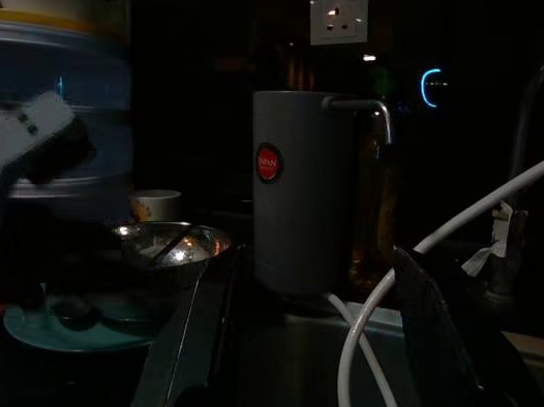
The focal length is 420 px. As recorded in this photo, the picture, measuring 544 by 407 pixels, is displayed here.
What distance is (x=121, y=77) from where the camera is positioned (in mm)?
640

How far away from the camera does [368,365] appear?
1.546ft

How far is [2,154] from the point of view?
225 millimetres

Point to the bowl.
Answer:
[172, 245]

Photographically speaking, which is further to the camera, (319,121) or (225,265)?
(319,121)

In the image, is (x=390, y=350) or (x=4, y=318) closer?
(x=4, y=318)

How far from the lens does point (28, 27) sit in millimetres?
517

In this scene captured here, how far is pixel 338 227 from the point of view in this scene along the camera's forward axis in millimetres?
488

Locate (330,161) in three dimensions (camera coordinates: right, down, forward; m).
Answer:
(0.064, -0.046, 0.458)

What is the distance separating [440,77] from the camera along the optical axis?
1.666ft

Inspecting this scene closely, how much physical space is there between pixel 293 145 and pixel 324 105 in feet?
0.17

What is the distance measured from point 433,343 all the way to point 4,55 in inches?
24.49

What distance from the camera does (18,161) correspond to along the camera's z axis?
0.23m

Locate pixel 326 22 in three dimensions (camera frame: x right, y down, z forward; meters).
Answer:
(0.072, -0.242, 0.550)

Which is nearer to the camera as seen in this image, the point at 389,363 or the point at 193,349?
the point at 193,349

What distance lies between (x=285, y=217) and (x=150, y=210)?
0.834 ft

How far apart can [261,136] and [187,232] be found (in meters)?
0.14

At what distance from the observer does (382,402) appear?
1.497 feet
